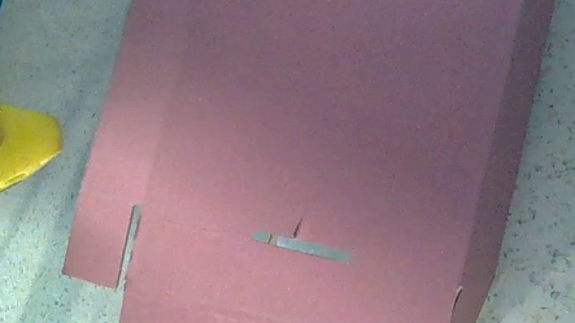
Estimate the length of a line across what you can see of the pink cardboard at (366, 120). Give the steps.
Physical size ≈ 16.7 cm
Endpoints: (116, 65), (519, 154)
Size in the image = √((519 - 116)² + (154 - 65)²) = 413 px
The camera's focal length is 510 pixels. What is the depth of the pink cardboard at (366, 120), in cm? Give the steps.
Distance = focal length × physical size / size in the image = 510 × 16.7 / 413 = 20.6 cm
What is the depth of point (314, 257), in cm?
19.6
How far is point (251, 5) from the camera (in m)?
0.197
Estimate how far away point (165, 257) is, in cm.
19.8
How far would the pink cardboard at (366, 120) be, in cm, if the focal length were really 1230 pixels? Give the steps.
Distance = focal length × physical size / size in the image = 1230 × 16.7 / 413 = 49.7 cm
